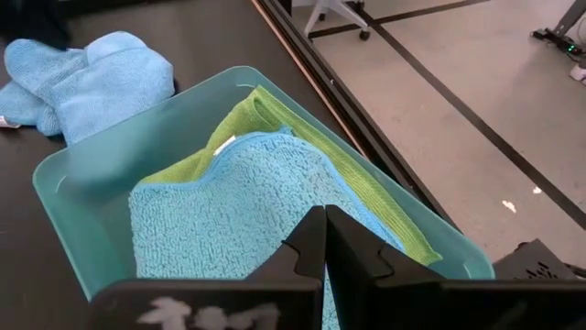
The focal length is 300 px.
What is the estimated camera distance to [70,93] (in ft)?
1.017

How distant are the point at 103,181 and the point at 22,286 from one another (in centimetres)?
9.4

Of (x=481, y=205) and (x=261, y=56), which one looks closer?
(x=261, y=56)

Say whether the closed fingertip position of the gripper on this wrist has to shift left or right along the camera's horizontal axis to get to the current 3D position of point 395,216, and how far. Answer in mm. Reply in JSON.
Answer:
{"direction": "right", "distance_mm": 56}

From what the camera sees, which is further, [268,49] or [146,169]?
[268,49]

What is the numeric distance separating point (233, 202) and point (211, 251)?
0.034 metres

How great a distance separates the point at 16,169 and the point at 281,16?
370 millimetres

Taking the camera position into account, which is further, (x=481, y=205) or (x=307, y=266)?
(x=481, y=205)

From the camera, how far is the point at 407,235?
192mm

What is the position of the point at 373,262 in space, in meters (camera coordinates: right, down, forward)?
(0.017, 0.021, 0.064)

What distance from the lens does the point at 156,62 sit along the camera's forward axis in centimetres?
33.2

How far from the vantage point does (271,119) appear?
0.240 meters

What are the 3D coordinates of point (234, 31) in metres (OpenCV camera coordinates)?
(-0.087, -0.198, 0.431)

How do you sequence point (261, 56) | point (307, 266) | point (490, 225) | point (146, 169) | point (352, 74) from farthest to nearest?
1. point (352, 74)
2. point (490, 225)
3. point (261, 56)
4. point (146, 169)
5. point (307, 266)

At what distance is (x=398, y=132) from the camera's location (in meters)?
1.443

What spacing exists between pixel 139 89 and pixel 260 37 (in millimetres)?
192

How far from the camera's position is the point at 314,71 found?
0.366 metres

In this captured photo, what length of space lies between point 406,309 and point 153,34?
485 mm

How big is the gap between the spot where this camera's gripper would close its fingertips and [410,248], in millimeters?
106

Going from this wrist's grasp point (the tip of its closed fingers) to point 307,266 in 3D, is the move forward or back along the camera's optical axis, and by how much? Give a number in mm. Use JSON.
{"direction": "back", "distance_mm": 47}

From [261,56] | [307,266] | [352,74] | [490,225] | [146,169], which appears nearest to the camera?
[307,266]

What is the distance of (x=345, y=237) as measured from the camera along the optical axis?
7.7cm

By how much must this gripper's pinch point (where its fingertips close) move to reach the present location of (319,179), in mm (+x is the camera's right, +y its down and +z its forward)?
(5, -11, 80)

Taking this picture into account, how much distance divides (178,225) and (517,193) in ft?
4.915

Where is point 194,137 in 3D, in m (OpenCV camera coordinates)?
(-0.095, -0.027, 0.280)

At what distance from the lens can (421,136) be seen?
1.437m

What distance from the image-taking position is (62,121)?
29.5 centimetres
